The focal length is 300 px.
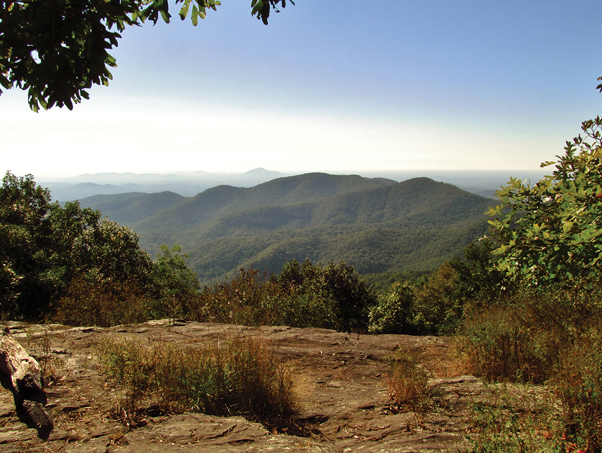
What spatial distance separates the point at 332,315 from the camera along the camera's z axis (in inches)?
432

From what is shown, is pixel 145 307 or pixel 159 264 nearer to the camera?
pixel 145 307

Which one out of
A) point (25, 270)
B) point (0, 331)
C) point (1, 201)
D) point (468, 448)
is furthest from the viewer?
point (1, 201)

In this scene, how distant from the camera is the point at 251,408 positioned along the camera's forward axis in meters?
3.22

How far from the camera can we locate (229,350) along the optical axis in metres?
3.55

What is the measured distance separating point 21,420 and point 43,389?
50cm

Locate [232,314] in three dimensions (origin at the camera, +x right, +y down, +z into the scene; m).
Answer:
(-1.69, 2.16, 7.52)

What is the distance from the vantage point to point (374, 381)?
4.54 m

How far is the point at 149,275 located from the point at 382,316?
545 inches

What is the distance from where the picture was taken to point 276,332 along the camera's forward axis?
6.58 metres

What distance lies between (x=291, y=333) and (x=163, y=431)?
4.12 metres

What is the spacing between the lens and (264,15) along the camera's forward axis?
2.84 m

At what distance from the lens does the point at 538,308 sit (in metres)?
5.54

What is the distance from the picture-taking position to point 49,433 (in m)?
2.43

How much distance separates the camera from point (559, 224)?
4.12 metres

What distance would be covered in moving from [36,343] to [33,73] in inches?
165

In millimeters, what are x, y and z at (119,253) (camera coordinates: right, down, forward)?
(-11089, 1674, 18777)

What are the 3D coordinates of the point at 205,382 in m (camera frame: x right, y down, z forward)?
(-1.01, 1.64, 3.23)

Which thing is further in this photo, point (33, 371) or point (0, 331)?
point (0, 331)

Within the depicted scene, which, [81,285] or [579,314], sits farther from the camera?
[81,285]

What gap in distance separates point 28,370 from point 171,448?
67.8 inches

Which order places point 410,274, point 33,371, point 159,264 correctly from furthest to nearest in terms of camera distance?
point 410,274 > point 159,264 > point 33,371

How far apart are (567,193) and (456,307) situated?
1311cm
